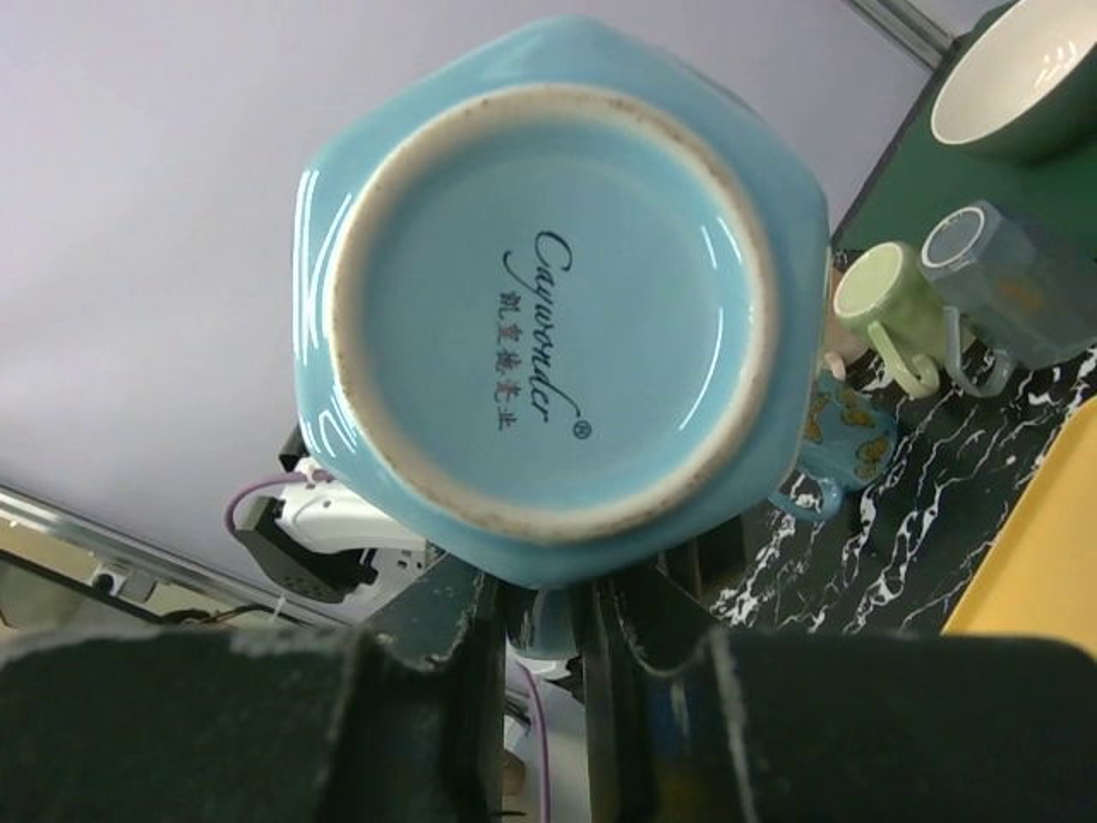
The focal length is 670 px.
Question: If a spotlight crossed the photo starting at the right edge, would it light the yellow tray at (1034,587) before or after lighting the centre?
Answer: before

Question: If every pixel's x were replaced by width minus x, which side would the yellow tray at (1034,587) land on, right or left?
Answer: left

